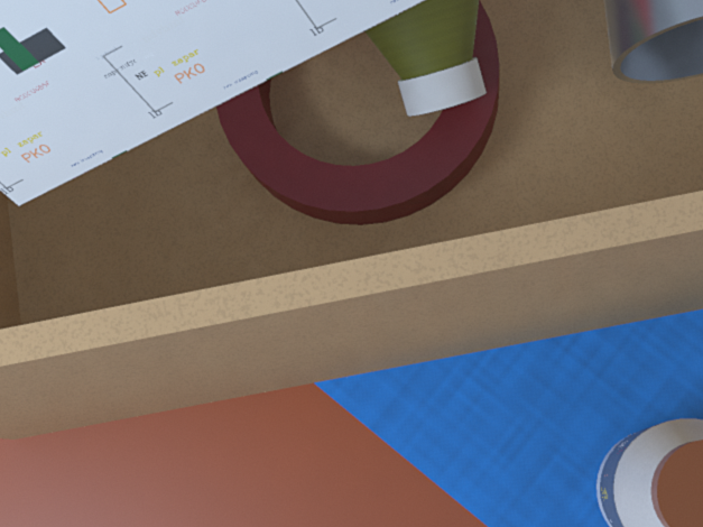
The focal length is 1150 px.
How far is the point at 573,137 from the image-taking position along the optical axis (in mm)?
451

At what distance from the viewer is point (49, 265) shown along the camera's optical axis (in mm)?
469

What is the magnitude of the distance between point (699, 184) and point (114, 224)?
0.23 metres

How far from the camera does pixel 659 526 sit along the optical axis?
335 mm

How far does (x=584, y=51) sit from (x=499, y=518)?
0.19 metres

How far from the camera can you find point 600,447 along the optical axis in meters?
0.43

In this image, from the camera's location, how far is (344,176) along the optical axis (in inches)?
17.14

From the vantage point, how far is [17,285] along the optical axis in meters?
0.47

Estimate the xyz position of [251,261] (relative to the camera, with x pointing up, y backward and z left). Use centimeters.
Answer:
(0.1, -45.9, 4.0)

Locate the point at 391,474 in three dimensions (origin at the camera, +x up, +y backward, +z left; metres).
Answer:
(-0.081, -0.440, -0.015)

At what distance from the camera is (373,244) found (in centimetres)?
45.4

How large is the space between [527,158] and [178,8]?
20.2 cm

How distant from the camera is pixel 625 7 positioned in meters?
0.41
